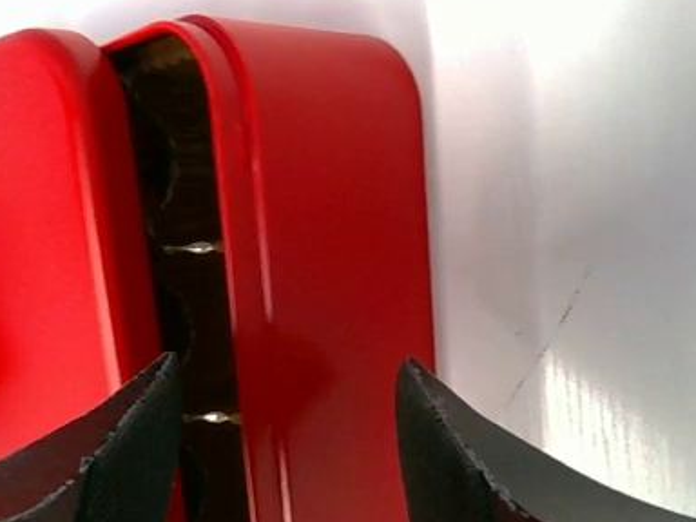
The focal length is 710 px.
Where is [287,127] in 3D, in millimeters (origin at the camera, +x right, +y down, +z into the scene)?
(-12, -26, 139)

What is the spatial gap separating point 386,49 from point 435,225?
0.145ft

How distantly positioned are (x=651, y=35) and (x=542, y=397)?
0.08 m

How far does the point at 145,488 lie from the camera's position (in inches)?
4.15

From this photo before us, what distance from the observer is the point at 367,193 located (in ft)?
0.51

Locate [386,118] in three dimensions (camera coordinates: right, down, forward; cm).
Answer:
(0.9, -3.2, 16.3)

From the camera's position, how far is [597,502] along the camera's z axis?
7.8 centimetres

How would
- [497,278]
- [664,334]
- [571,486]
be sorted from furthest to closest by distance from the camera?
[497,278] > [664,334] > [571,486]

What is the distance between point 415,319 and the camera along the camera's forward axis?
6.81 inches

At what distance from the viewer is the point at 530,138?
15.9cm

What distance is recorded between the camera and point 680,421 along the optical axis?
5.61 inches

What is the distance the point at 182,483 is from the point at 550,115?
112 mm

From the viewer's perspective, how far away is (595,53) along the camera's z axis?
5.79 inches

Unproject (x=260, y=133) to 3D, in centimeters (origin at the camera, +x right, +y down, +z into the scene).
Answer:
(-1.7, -2.4, 13.4)

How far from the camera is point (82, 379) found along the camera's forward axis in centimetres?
15.0

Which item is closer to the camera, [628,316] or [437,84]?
[628,316]

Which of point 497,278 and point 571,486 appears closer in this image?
point 571,486

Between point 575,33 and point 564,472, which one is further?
point 575,33

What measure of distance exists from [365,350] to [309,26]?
0.321ft

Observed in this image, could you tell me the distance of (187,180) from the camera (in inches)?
5.92

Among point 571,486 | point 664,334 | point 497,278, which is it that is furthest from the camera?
point 497,278

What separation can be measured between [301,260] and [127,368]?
0.04 m

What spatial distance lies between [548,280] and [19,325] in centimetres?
12.2
